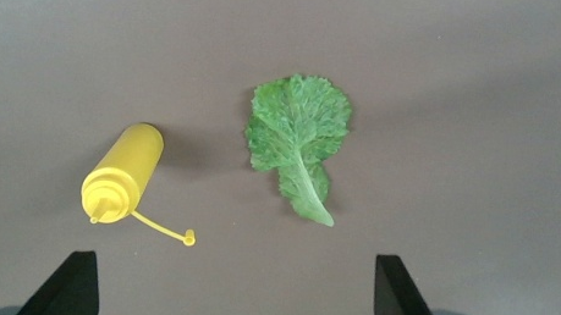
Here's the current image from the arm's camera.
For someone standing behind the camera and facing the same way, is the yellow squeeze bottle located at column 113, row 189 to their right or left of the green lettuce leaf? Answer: left
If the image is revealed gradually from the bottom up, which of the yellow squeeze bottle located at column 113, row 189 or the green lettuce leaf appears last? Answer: the green lettuce leaf
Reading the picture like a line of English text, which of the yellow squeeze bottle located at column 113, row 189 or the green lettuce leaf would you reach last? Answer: the green lettuce leaf
